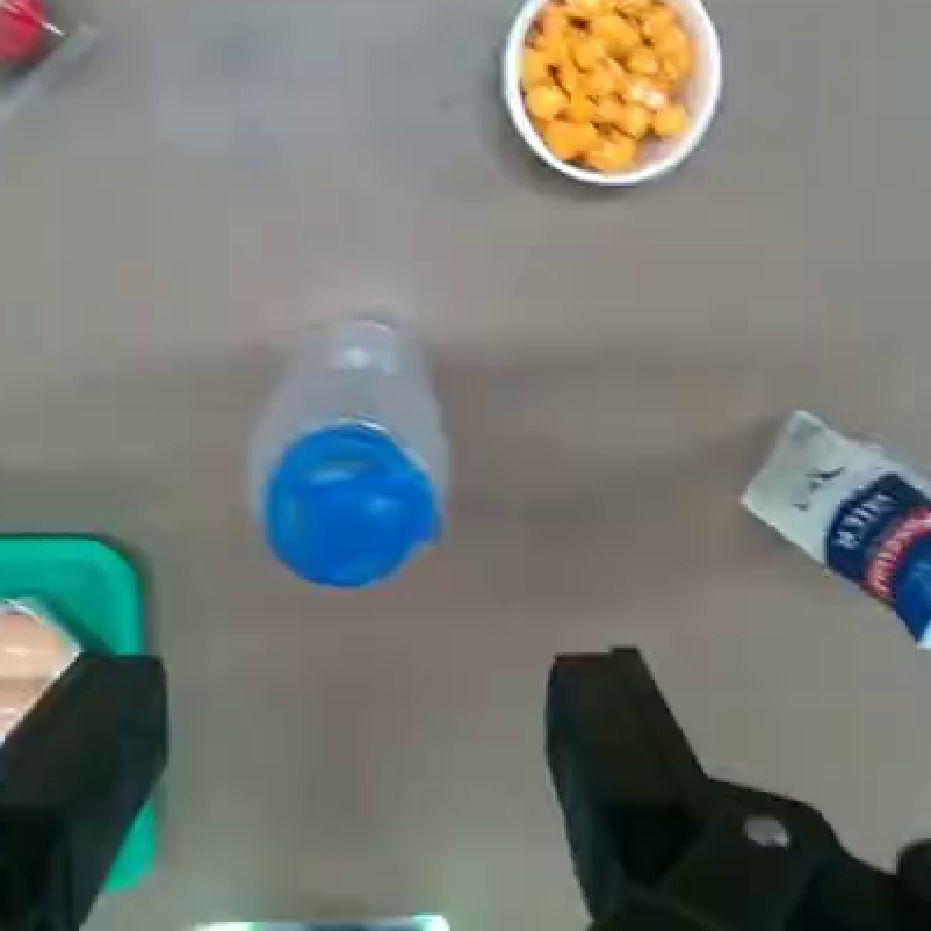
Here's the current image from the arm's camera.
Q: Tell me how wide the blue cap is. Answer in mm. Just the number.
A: 61
